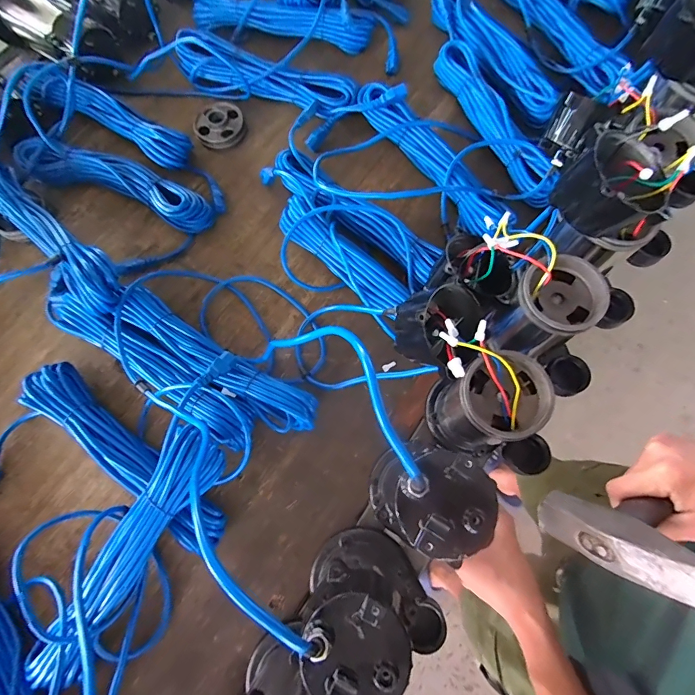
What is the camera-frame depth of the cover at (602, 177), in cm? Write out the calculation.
Edges: (655, 148), (575, 230)
Actual size across the line of sight: about 12.2 cm
Apparent size = sqrt((655 - 575)^2 + (230 - 148)^2) = 115 px
Focal length: about 400 px
Distance = focal length * actual size / apparent size = 400 * 12.2 / 115 = 42.4 cm
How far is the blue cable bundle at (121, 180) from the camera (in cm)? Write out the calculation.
Edges: (16, 144), (216, 218)
Actual size across the line of sight: about 35.6 cm
Apparent size = sqrt((216 - 16)^2 + (218 - 144)^2) = 213 px
Distance = focal length * actual size / apparent size = 400 * 35.6 / 213 = 66.9 cm
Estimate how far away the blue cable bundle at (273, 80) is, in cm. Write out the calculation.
Edges: (174, 47), (349, 103)
Actual size across the line of sight: about 33.4 cm
Apparent size = sqrt((349 - 174)^2 + (103 - 47)^2) = 184 px
Distance = focal length * actual size / apparent size = 400 * 33.4 / 184 = 72.6 cm
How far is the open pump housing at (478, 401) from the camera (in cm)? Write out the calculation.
Edges: (426, 401), (555, 401)
Actual size across the line of sight: about 15.2 cm
Apparent size = 555 - 426 = 129 px
Distance = focal length * actual size / apparent size = 400 * 15.2 / 129 = 47.1 cm
